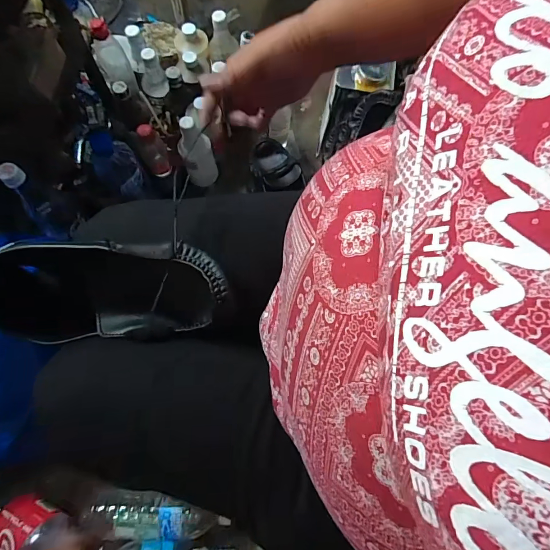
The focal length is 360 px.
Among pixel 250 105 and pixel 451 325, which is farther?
pixel 250 105

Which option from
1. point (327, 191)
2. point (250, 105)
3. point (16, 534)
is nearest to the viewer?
point (327, 191)

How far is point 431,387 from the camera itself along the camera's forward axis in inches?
5.07

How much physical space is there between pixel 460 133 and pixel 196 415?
28.3 centimetres

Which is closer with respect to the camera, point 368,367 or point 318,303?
point 368,367

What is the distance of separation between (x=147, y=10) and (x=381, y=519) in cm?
132.3

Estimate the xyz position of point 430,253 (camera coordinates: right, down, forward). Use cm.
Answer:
(6.0, -0.8, 14.1)

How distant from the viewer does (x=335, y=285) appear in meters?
0.207

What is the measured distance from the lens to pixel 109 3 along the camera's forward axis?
3.373ft

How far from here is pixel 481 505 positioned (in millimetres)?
111

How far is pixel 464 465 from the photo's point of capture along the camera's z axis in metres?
0.115

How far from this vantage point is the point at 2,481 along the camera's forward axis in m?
0.622

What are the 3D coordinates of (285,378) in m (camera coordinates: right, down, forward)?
(0.007, 0.069, 0.234)

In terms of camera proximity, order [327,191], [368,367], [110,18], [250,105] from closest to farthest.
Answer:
[368,367] → [327,191] → [250,105] → [110,18]

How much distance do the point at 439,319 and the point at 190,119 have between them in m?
0.681

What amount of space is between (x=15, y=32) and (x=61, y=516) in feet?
2.622

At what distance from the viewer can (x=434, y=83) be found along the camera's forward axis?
0.158 meters

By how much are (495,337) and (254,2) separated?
1.236 metres

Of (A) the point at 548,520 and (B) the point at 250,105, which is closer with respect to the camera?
(A) the point at 548,520

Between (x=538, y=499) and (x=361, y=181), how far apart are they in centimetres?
17.7

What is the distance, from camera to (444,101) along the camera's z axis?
15.1 cm

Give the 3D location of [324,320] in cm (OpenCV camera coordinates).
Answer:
(2.9, 2.7, 20.7)

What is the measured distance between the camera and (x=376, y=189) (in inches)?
8.64
